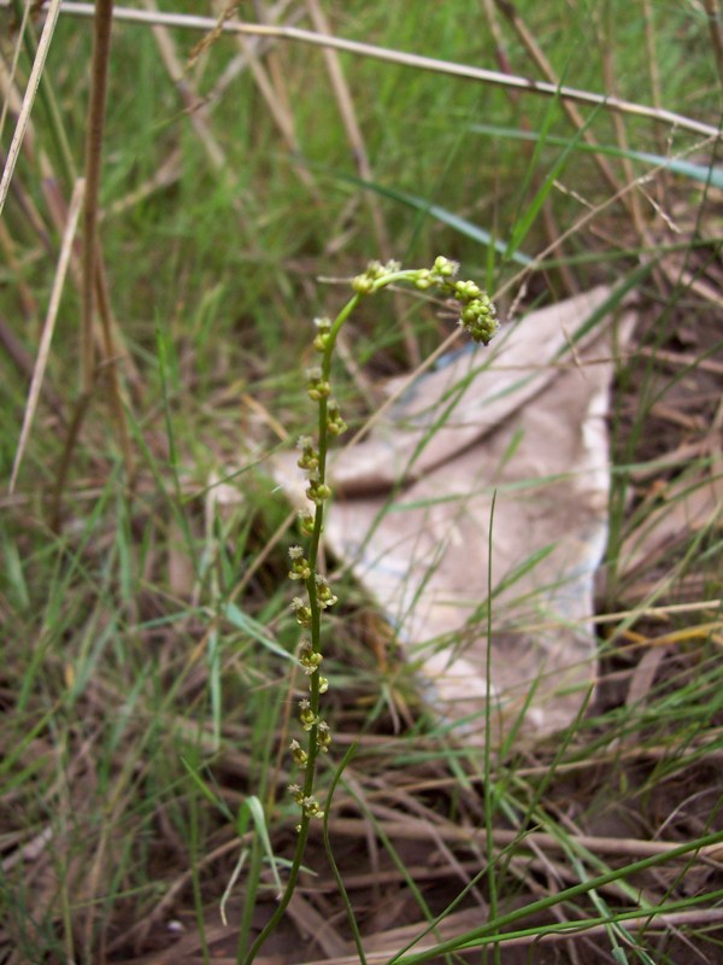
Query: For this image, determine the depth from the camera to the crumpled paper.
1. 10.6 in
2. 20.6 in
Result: 2
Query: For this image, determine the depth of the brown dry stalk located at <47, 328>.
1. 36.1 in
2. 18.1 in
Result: 2
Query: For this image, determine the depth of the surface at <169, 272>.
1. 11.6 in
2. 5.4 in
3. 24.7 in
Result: 3
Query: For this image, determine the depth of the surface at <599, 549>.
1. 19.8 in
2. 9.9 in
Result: 1
